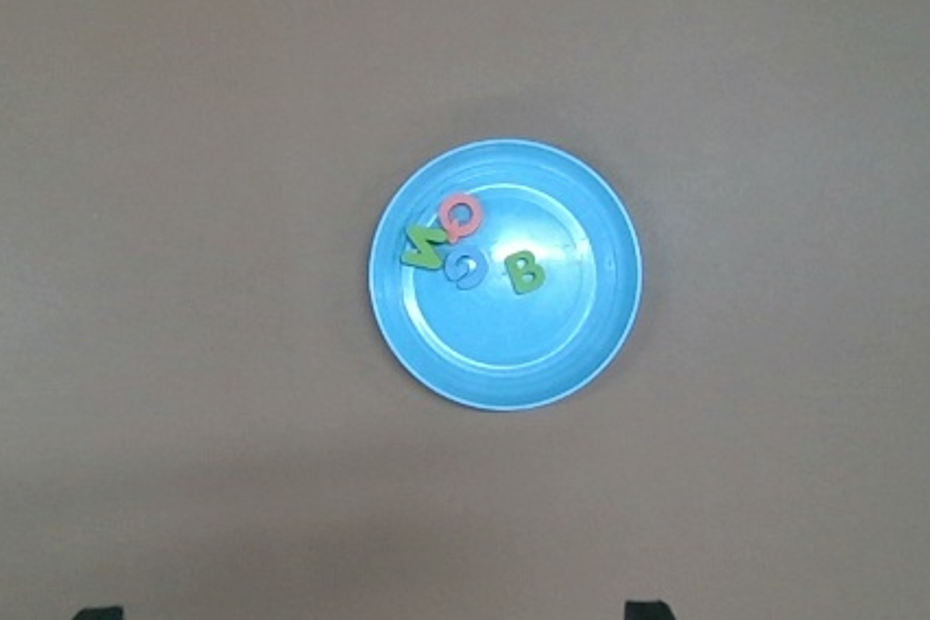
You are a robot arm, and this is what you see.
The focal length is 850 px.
What is the distance between the camera and the blue plate at <505, 291>? 63.3 centimetres.
teleop here, will the blue plate at <505, 291> fit between the pads at 30 centimetres open? Yes.
